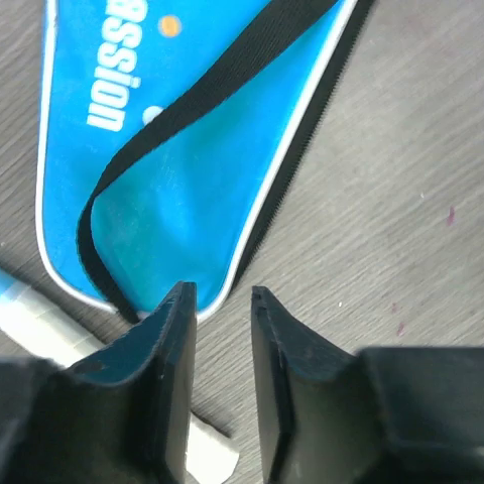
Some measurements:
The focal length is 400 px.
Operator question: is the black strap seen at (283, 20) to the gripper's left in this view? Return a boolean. False
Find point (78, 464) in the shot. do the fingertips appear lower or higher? Higher.
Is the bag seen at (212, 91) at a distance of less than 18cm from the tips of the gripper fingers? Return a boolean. True
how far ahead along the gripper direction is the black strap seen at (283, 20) 4.6in.
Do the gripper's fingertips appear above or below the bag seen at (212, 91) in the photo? Below.
